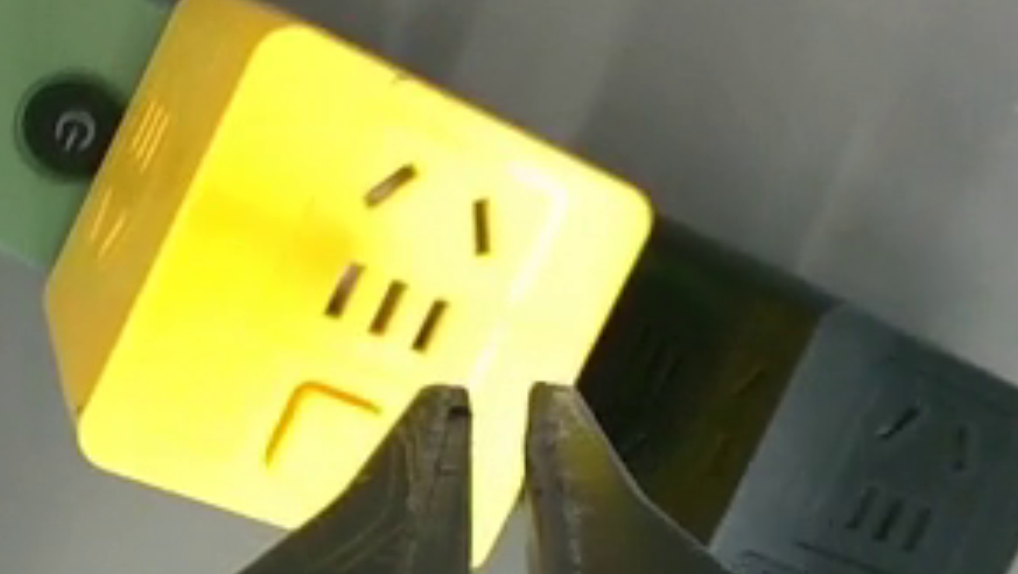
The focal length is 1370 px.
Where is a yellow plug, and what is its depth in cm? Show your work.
Location: (309, 239)
Opposite edges: (229, 507), (427, 86)
Size in the image = sqrt((427 - 229)^2 + (507 - 86)^2) = 465 px
Real size ≈ 5.8 cm
Distance from the camera = focal length * real size / size in the image = 1370 * 5.8 / 465 = 17.1 cm
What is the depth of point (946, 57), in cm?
30.1
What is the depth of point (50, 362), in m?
0.249
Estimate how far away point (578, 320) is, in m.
0.181
